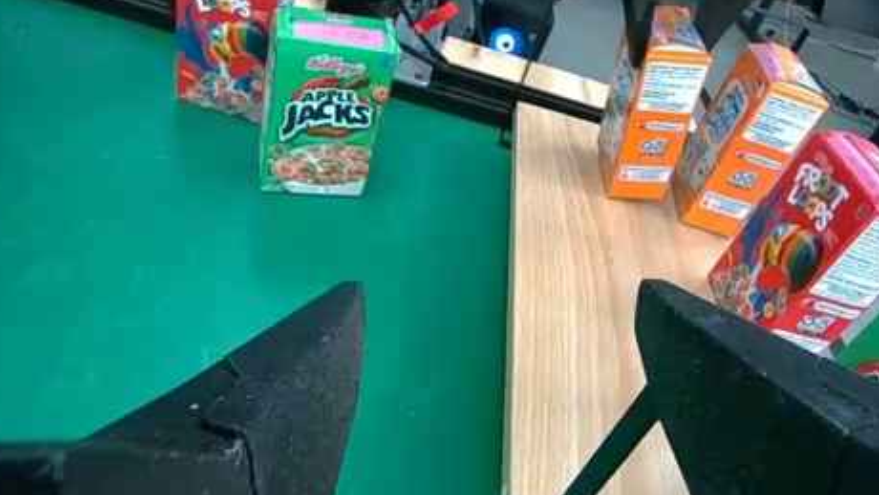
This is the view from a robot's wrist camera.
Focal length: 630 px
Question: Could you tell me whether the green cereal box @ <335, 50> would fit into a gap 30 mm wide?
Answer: no

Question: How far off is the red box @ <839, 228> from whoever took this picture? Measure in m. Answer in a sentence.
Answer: In camera coordinates, the red box @ <839, 228> has a depth of 0.317 m.

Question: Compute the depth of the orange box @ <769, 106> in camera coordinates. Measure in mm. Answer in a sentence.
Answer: The camera is separated from the orange box @ <769, 106> by 402 mm.

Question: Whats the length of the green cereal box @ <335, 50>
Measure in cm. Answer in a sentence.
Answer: The maximum extent of the green cereal box @ <335, 50> is roughly 12.4 cm.

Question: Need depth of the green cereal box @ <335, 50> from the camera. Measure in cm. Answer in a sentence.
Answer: Looking through the camera, the green cereal box @ <335, 50> is about 37.5 cm away.

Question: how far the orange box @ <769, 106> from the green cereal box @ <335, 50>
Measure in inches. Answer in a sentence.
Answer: The straight-line distance between the orange box @ <769, 106> and the green cereal box @ <335, 50> is 10.9 in.

